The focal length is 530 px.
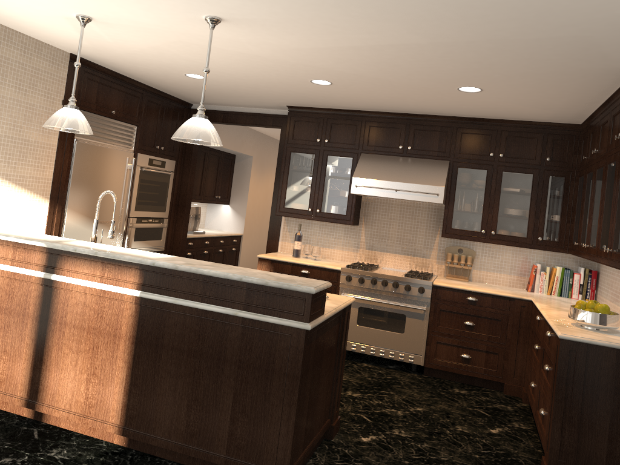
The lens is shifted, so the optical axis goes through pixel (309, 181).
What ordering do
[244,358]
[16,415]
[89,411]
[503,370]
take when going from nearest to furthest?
[244,358] < [89,411] < [16,415] < [503,370]

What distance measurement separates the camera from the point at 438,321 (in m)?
5.14

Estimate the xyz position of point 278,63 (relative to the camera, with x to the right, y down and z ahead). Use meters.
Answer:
(-0.25, -0.94, 4.24)

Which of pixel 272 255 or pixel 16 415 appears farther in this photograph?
pixel 272 255

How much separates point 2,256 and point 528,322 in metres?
4.29

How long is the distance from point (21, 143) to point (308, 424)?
10.5ft

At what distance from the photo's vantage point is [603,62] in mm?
3268

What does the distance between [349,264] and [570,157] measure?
7.89 ft

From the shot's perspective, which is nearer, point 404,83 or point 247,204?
point 404,83

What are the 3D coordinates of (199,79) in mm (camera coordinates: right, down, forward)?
(-1073, -1000, 5192)

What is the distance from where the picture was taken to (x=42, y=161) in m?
4.59

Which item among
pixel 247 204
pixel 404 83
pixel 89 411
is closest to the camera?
pixel 89 411

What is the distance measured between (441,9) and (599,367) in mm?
2319

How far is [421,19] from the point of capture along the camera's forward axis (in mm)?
2924

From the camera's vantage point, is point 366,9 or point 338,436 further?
point 338,436

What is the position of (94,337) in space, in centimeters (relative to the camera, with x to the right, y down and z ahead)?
(-125, 91, 311)

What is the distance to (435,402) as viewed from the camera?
4.45 m

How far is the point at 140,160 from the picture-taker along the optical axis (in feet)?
19.3

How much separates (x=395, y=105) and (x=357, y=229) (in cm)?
153

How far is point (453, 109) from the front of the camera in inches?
204

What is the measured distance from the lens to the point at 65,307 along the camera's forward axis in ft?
10.5

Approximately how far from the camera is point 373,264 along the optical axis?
582cm

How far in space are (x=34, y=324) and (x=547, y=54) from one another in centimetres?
352
